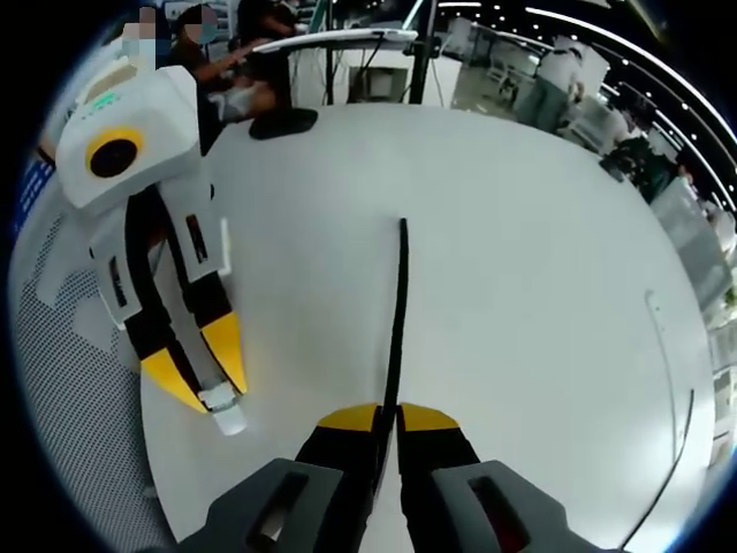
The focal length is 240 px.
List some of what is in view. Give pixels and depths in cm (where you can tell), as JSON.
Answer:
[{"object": "gland", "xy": [226, 415], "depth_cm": 10.5}, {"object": "cable", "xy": [400, 300]}]

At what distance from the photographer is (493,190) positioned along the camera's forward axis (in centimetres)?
23.4

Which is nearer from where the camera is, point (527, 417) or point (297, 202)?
point (527, 417)

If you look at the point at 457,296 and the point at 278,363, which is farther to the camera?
the point at 457,296

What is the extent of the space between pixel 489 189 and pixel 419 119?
0.189 metres

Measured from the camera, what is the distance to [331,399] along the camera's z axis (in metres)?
0.125

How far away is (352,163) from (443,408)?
0.239 meters

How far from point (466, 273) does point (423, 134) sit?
9.09 inches

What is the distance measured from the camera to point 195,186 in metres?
0.091

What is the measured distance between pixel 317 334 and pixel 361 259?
6.2 centimetres

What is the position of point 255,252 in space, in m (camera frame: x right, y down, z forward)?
(-0.096, -0.026, 0.169)

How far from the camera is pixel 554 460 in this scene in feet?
0.342

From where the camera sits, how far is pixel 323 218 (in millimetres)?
191

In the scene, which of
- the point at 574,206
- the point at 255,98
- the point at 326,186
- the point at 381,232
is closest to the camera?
the point at 381,232

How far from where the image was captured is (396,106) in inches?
13.48

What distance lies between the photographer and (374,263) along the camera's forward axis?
0.172m

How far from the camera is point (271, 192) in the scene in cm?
20.5

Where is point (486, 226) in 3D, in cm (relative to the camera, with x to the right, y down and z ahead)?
(9.8, -5.5, 20.3)
